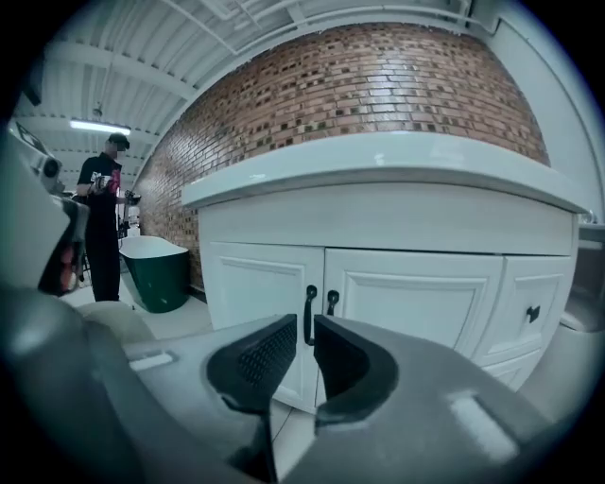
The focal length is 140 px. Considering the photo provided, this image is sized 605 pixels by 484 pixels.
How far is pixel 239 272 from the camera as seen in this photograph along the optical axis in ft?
0.931

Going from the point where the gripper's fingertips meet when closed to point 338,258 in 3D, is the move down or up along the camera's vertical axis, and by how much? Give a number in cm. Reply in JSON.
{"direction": "up", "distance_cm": 2.5}

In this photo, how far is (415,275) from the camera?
15.8 cm

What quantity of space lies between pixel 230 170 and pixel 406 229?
286 mm

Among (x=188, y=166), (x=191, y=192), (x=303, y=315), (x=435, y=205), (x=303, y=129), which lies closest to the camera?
(x=435, y=205)

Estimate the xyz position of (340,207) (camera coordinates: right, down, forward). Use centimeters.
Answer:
(5.1, -4.4, 19.1)

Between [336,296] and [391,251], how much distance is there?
0.330 ft

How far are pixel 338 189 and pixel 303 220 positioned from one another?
6.9 cm

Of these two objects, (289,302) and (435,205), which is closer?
(435,205)

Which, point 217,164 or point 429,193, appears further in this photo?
point 217,164

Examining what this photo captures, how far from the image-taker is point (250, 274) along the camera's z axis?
27.2cm

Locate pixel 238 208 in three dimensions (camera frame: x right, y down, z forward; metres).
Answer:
(-0.131, -0.061, 0.267)

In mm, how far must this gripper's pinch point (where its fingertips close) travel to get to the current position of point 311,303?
124

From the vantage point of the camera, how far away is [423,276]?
6.05 inches

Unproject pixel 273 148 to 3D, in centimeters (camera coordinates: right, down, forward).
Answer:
(-18.1, -53.8, 75.6)

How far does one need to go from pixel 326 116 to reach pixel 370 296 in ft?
2.837

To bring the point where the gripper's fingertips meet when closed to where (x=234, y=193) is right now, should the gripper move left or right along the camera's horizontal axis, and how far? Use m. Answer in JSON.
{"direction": "left", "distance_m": 0.117}

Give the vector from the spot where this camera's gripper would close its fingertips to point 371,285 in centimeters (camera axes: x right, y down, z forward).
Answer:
(10.1, 1.3, 7.7)

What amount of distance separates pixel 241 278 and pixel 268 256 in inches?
3.74

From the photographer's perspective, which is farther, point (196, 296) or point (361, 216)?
point (196, 296)

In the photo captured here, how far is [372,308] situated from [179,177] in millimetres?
2023

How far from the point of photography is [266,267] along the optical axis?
0.254 m

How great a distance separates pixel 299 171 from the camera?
0.169m

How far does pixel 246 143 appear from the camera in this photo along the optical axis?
2.733ft

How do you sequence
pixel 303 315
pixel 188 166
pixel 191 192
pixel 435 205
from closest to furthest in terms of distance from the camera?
1. pixel 435 205
2. pixel 303 315
3. pixel 191 192
4. pixel 188 166

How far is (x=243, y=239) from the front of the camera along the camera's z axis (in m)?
0.269

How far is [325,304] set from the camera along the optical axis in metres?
0.212
